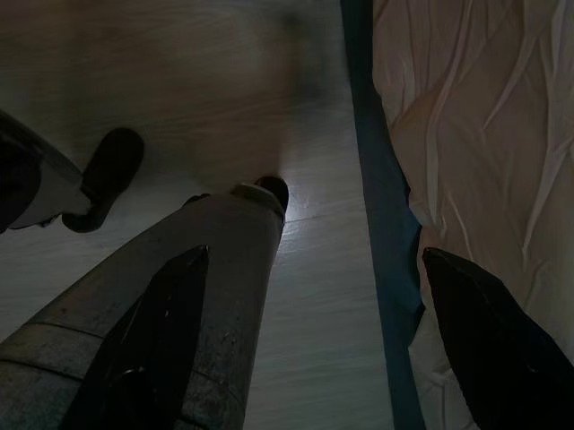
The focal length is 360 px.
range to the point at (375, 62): 370 millimetres
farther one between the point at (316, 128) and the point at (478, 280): The point at (316, 128)
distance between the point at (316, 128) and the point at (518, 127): 388 millimetres
